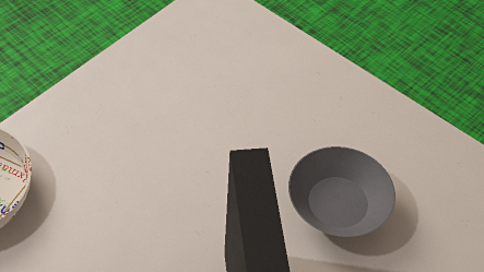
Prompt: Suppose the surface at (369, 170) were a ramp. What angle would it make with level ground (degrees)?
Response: about 46 degrees

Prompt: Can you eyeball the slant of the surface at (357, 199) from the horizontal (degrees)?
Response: about 0 degrees

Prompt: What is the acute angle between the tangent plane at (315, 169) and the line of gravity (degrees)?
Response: about 46 degrees

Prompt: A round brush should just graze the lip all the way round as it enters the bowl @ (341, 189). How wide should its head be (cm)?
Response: about 8.7 cm

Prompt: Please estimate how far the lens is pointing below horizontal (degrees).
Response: about 53 degrees

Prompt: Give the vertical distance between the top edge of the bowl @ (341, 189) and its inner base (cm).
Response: about 1.9 cm

